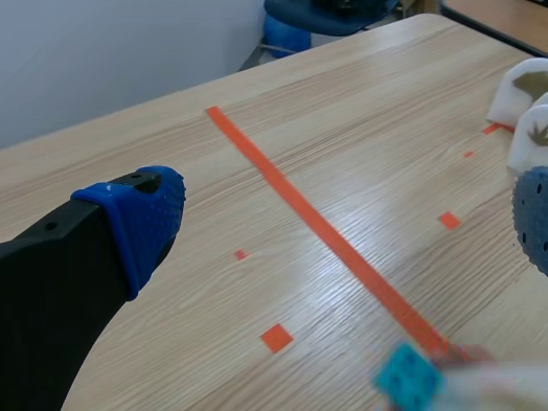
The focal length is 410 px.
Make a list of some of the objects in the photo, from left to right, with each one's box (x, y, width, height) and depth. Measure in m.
1. orange tape: [206, 107, 245, 246], 0.343 m
2. orange tape: [260, 324, 33, 29], 0.336 m
3. orange tape: [439, 212, 21, 18], 0.437 m

